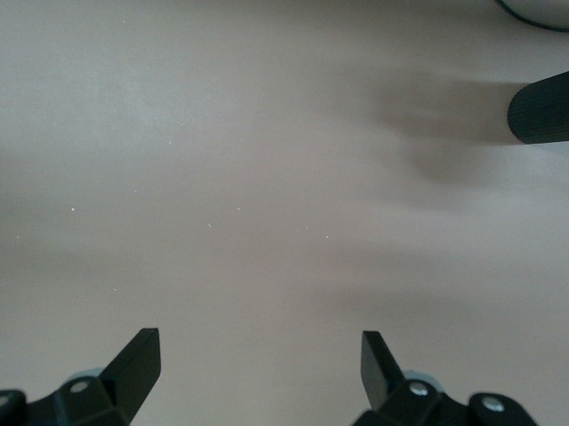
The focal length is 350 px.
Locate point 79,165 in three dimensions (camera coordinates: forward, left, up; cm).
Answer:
(54.1, 32.8, 7.8)

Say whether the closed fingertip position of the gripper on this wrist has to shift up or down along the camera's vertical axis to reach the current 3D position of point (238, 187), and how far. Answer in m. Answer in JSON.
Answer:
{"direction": "up", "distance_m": 0.103}

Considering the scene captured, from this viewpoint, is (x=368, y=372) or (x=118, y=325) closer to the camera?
(x=368, y=372)

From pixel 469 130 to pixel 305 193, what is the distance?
0.28m

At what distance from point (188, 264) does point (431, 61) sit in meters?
0.51

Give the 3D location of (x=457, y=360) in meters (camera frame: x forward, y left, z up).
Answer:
(0.607, -0.304, -0.261)

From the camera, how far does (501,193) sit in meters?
0.56

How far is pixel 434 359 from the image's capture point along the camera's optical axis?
0.61 metres

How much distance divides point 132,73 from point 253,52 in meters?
0.19

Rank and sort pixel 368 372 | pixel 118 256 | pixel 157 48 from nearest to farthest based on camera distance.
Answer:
pixel 368 372
pixel 157 48
pixel 118 256

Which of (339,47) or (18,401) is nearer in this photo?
(18,401)

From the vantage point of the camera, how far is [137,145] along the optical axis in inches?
21.21

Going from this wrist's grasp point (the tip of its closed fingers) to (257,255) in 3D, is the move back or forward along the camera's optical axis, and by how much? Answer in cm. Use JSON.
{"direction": "forward", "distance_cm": 40.6}

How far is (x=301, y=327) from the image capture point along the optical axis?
591 mm

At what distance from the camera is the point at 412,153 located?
0.55 meters

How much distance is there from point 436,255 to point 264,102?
0.38 meters

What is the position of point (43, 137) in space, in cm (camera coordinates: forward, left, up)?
(53.3, 38.1, 12.1)

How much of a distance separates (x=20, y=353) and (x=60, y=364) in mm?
68

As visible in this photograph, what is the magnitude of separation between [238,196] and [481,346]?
0.50 m

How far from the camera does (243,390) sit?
0.60 metres

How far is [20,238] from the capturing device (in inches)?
21.86

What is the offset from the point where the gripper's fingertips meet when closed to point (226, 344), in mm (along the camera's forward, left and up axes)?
(428, 93, -166)

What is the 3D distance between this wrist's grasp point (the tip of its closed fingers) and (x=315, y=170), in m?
0.41

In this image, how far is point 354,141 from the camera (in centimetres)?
54.7

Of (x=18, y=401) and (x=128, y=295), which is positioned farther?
(x=128, y=295)

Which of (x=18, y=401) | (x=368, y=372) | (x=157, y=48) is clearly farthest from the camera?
(x=157, y=48)

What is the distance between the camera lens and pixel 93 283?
1.869ft
